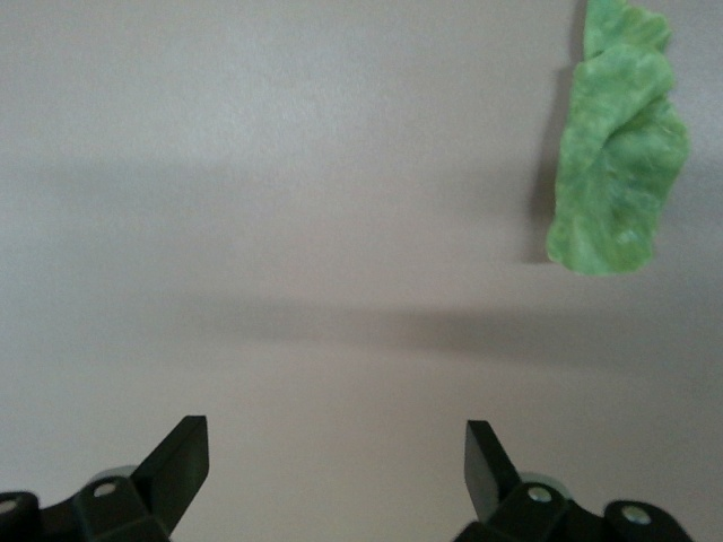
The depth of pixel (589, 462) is 29.5 cm.
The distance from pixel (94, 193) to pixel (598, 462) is 38.9 cm.
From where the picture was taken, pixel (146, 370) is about 33.2 cm away.
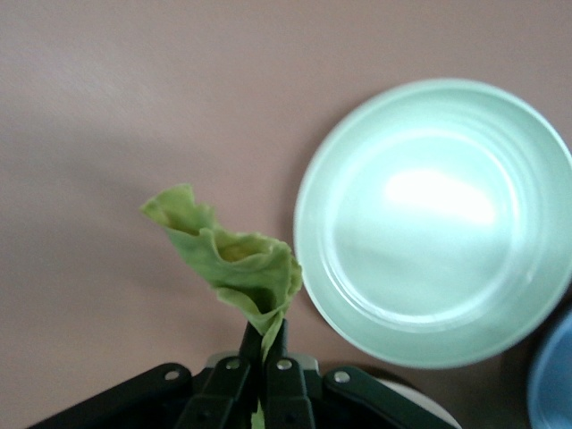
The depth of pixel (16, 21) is 23.6 cm.
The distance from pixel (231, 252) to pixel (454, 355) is 20.4 cm.
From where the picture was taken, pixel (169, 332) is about 27.0 cm away.
